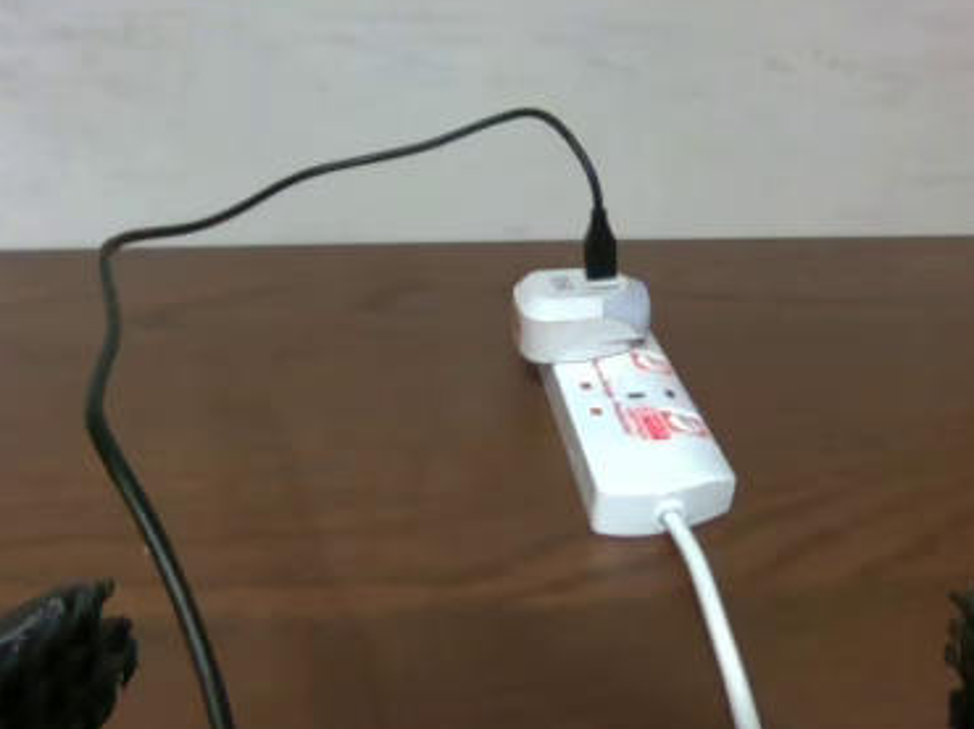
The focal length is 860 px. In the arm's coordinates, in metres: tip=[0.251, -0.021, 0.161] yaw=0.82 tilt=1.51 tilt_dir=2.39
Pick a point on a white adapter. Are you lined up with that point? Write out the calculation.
White adapter: pixel (648, 464)
Spot straight below the gripper: below the picture
Gap right in the picture: about 0.057 m
Gap up in the picture: about 0.222 m
Picture right, in the arm's axes = (cos(yaw), sin(yaw)) = (cos(0.82), sin(0.82)) = (0.682, 0.731)
Picture up, in the arm's axes = (-sin(yaw), cos(yaw)) = (-0.731, 0.682)
Move = gap right * picture right + gap up * picture up = 0.057 * (0.682, 0.731) + 0.222 * (-0.731, 0.682) = (-0.123, 0.193) m
New position = tip + move = (0.251, -0.021) + (-0.123, 0.193) = (0.128, 0.172) m
Distance to move = sqrt((-0.123)^2 + 0.193^2) = 0.229 m
Lined up (within 0.02 m)? 0.229 >= 0.02, so no
